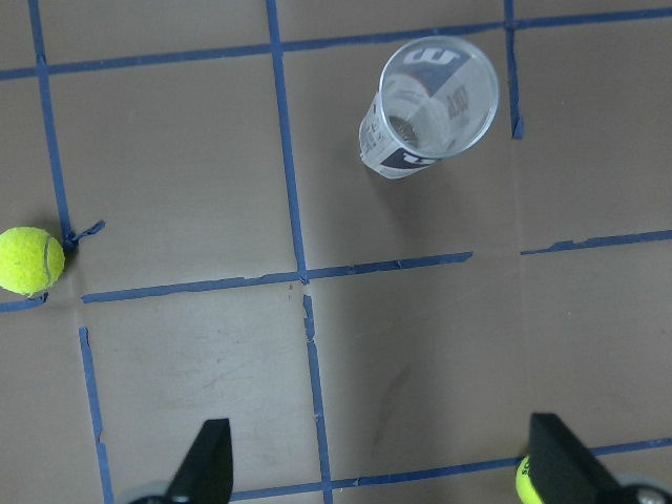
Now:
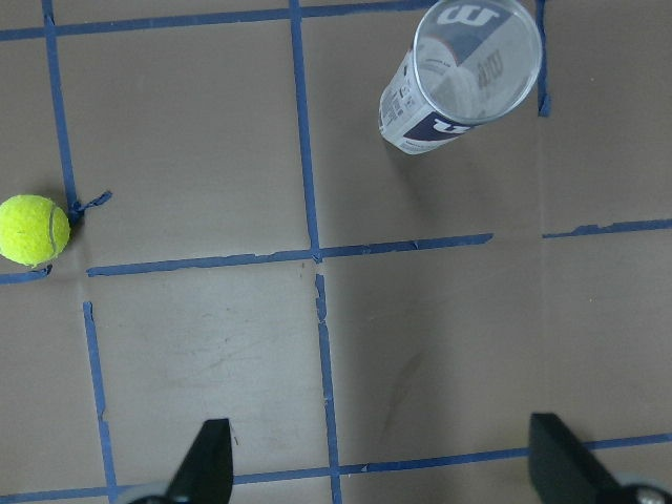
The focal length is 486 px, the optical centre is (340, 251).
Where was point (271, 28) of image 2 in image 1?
[254, 62]
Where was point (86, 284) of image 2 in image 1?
[81, 310]
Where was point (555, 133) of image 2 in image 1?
[529, 154]
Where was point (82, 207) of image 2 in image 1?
[76, 237]
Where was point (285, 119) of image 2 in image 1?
[269, 147]
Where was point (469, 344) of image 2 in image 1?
[454, 359]
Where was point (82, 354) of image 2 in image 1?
[79, 378]
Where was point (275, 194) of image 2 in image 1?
[262, 220]
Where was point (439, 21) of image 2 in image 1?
[405, 61]
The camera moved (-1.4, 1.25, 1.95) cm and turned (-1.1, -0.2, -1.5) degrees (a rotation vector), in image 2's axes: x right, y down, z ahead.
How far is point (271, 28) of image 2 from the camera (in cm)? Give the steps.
Match in image 1: (254, 62)
Lens distortion: small
With the camera's turn undone = (254, 62) rotated by (1.1, 0.2, 1.5) degrees = (260, 49)
Disparity in y = 49 − 28 = 21 px
Pixels from centre = 49 − 251 = -202 px
Depth = (focal length × move down − pixels from centre × move ahead) ÷ disparity = (486 × 1.25 − (-202) × 1.95) ÷ 21 = (607.5 − (-393.9)) ÷ 21 = 1001.4 ÷ 21 = 47.7 cm
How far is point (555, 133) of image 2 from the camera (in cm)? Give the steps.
Match in image 1: (529, 154)
Lens distortion: small
With the camera's turn undone = (529, 154) rotated by (1.1, 0.2, 1.5) degrees = (534, 149)
Disparity in x = 534 − 555 = -21 px
Pixels from centre = 534 − 340 = 194 px
Depth = (focal length × move right − pixels from centre × move ahead) ÷ disparity = (486 × (-1.4) − 194 × 1.95) ÷ (-21) = (-680.4 − 378.3) ÷ (-21) = -1058.7 ÷ (-21) = 50.4 cm
